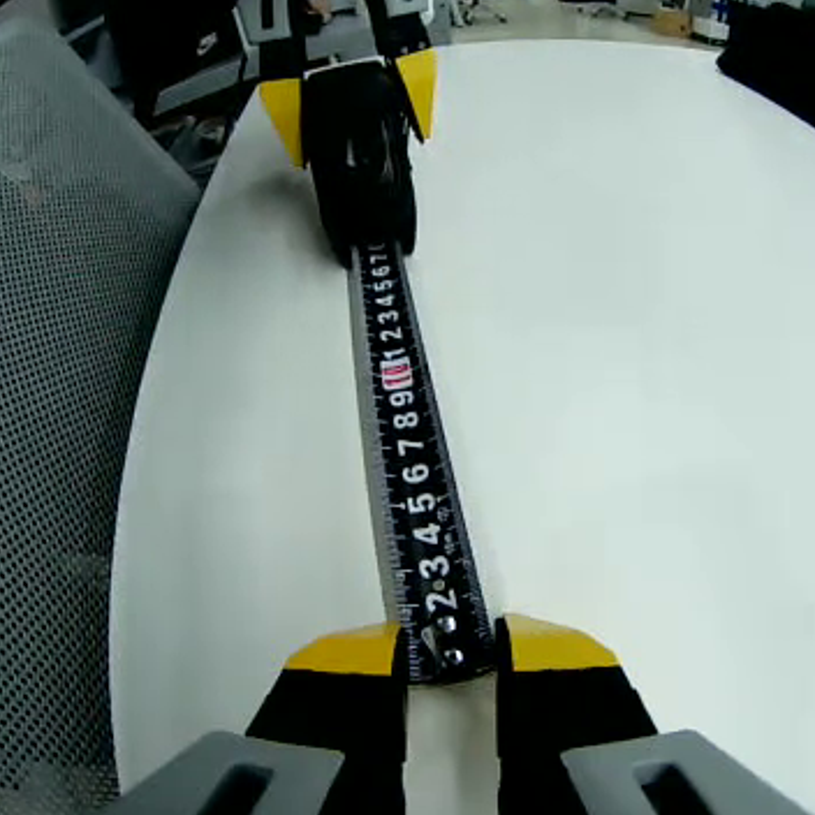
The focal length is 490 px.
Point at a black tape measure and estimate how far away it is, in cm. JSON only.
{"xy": [431, 582], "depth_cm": 13.0}
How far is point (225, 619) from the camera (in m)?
0.134
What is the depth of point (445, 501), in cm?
14.4
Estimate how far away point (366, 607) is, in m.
0.135
